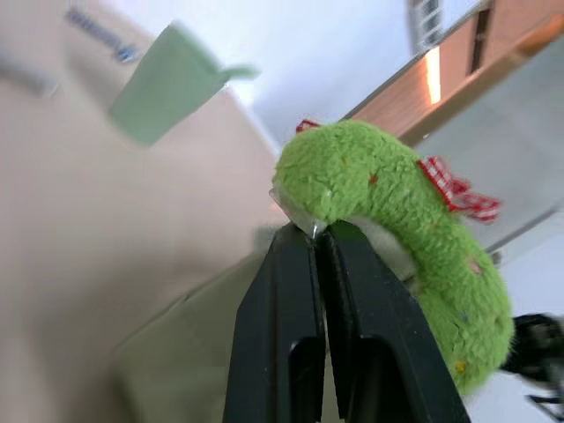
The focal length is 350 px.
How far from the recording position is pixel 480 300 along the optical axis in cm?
9.8

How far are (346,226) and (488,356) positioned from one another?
0.05 metres

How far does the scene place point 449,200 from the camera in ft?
0.34

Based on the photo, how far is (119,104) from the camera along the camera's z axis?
12.43 inches

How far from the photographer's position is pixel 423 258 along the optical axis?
0.10 m

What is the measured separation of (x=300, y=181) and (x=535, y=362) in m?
0.33

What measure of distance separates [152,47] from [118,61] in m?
0.15

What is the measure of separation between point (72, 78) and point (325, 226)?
0.35 metres

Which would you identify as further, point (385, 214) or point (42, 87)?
point (42, 87)

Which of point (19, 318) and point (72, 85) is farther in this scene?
point (72, 85)

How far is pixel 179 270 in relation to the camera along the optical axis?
273 millimetres

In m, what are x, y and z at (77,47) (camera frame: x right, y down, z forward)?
(-0.224, -0.182, 0.374)

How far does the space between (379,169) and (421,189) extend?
0.01m

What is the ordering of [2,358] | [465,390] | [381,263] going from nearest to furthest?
[381,263] → [465,390] → [2,358]

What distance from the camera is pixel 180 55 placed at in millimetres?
286

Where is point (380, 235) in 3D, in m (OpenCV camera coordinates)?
(0.030, 0.007, 0.107)

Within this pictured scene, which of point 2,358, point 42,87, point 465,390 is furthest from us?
point 42,87

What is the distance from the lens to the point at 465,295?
99 mm

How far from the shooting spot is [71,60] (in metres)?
0.35

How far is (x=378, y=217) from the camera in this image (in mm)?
104

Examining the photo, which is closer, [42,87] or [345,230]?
[345,230]

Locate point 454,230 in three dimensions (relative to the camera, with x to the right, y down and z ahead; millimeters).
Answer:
(52, 5, 104)

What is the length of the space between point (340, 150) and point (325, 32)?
0.86 metres
